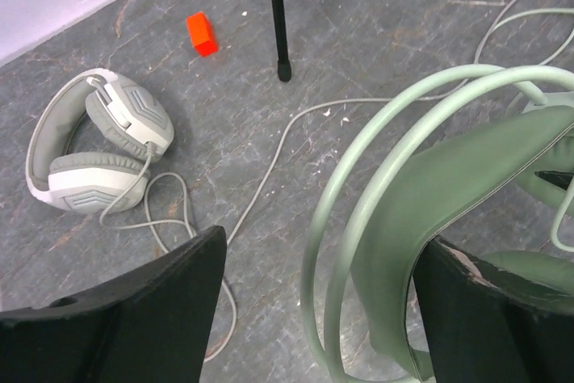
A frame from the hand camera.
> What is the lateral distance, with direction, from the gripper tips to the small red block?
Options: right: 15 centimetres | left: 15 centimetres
left: 15 centimetres
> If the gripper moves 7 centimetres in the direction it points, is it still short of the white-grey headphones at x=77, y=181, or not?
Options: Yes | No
Yes
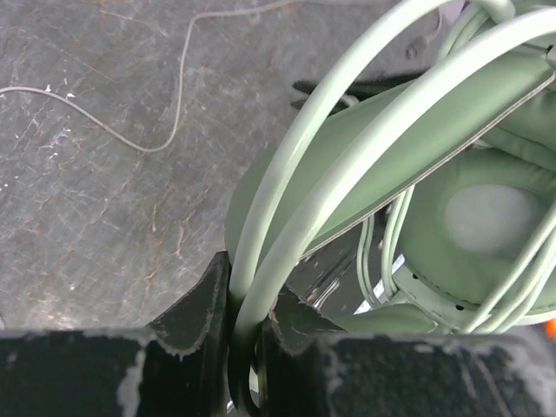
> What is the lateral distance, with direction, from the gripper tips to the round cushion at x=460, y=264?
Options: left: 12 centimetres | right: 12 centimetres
right: 12 centimetres
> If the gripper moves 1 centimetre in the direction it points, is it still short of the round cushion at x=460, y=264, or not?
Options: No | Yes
Yes
